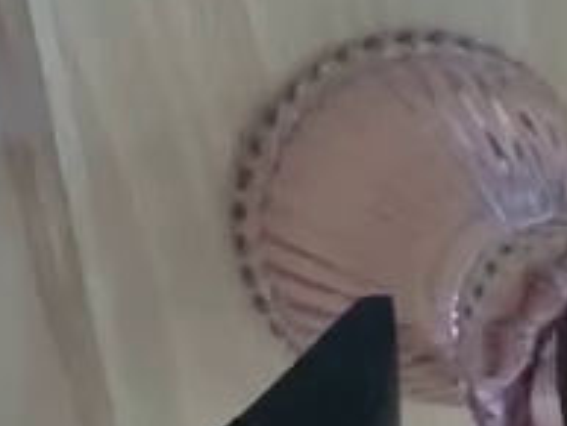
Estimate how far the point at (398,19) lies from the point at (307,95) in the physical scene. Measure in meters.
0.022 m
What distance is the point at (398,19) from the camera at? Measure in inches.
6.8 in
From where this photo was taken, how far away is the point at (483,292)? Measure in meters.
0.117 m
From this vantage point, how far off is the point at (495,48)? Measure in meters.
0.176 m
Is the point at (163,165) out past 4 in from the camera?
yep
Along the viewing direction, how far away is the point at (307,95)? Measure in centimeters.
17.1 cm
